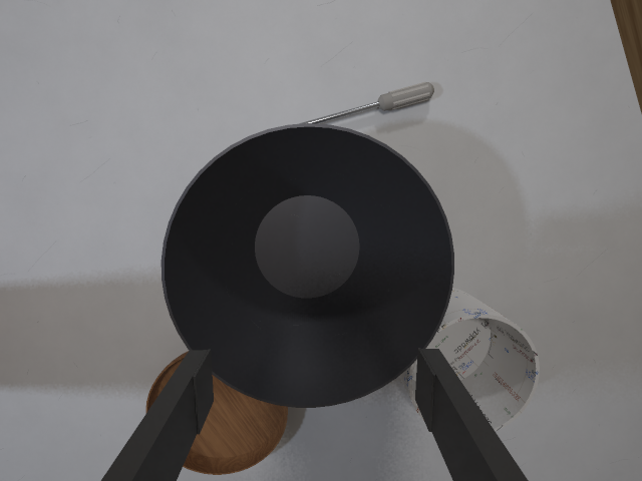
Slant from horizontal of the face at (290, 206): 0°
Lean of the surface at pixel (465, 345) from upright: 90°
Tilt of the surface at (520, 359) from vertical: 1°
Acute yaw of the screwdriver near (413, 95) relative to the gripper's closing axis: 16°
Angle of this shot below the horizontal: 79°
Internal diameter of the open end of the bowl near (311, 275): 178 millimeters
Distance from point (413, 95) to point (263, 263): 180 millimeters
